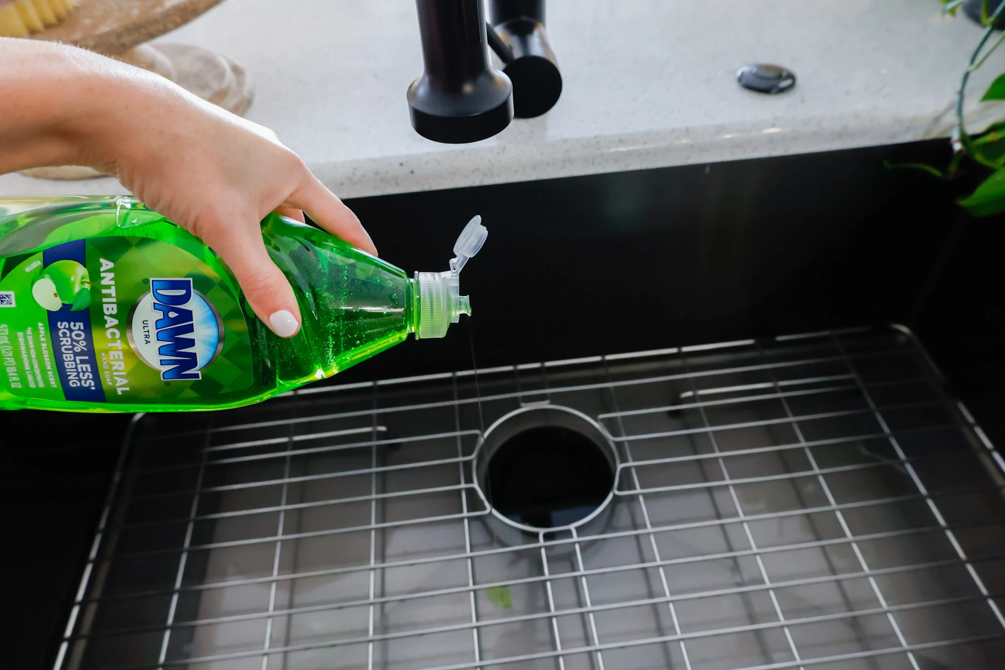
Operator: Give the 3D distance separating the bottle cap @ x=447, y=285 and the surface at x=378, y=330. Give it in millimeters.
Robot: 34
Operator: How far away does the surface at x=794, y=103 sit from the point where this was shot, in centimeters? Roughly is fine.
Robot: 52
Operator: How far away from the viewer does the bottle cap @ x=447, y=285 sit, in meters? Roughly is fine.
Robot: 0.41
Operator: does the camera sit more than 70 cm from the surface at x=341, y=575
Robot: No
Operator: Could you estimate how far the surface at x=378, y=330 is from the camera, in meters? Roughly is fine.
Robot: 0.42
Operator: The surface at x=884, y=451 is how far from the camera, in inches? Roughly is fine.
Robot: 21
